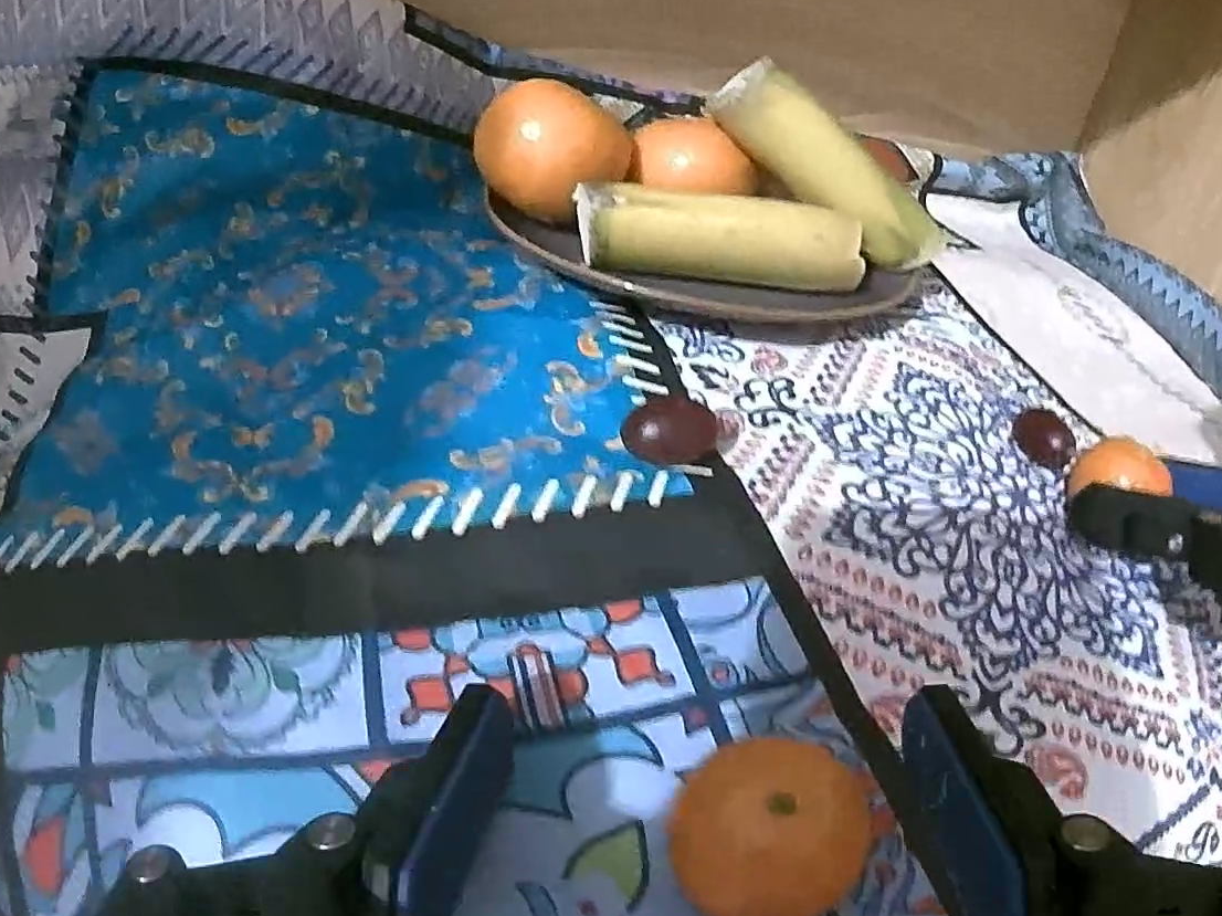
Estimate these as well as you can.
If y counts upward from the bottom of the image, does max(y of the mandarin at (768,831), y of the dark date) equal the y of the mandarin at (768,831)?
No
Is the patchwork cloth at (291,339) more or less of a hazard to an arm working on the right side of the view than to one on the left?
Less
